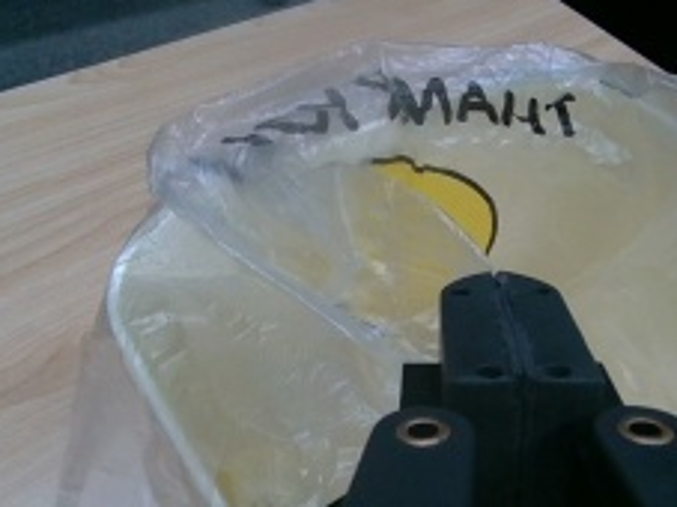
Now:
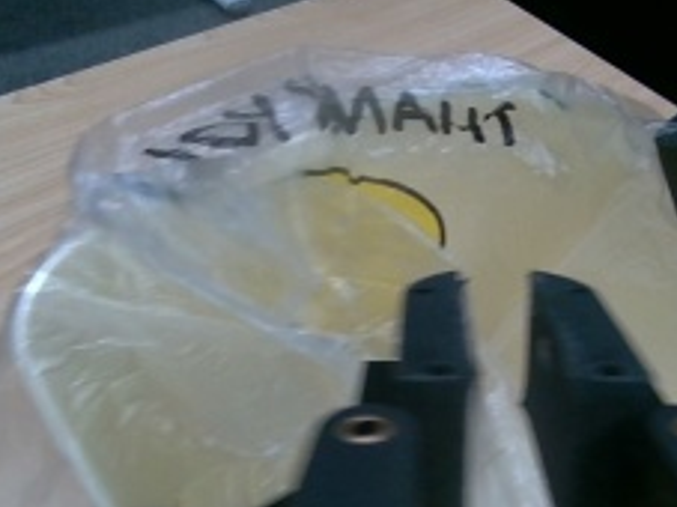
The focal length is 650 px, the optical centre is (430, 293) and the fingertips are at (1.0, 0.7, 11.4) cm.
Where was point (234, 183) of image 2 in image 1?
[291, 168]
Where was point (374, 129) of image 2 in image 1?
[440, 120]
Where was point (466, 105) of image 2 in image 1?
[529, 96]
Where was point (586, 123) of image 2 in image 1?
[654, 113]
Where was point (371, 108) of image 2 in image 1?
[439, 99]
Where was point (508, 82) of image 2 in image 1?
[571, 72]
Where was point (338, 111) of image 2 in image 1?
[409, 102]
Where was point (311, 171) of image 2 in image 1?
[378, 159]
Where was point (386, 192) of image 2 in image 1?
[445, 181]
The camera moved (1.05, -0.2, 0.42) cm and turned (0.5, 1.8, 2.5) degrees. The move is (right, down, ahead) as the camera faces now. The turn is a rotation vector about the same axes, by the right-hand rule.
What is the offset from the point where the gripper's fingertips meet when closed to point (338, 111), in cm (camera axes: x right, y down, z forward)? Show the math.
In image 1: (409, 102)
Lens distortion: small
With the camera's turn undone = (409, 102) rotated by (-0.5, -1.8, -2.5) degrees = (380, 109)
Shift in x = 380 - 338 = 42 px
Pixels from centre = 380 - 430 = -50 px
Depth = (focal length * move right - pixels from centre * move ahead) / shift = (650 * 1.05 - (-50) * 0.42) / 42 = (682.5 - (-21)) / 42 = 703.5 / 42 = 16.8 cm
Right of the camera = (x - centre x) * depth / focal length = (338 - 430) * 16.8 / 650 = -2.4 cm
Down from the camera = (y - centre y) * depth / focal length = (111 - 293) * 16.8 / 650 = -4.7 cm
Offset = (right, down, depth) - fingertips = (-2.4, -4.7, 16.8) - (1.0, 0.7, 11.4) = (-3.4, -5.4, 5.4) cm
Between the fingers? no
